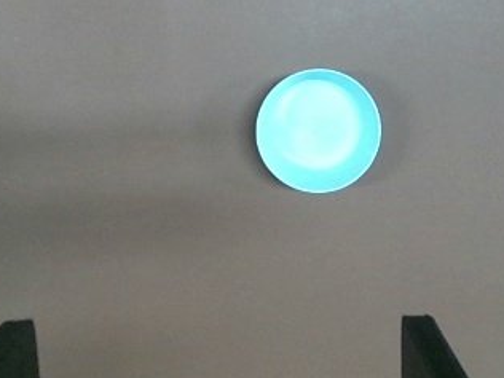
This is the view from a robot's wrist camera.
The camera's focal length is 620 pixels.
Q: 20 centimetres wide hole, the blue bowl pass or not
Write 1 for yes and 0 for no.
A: 1
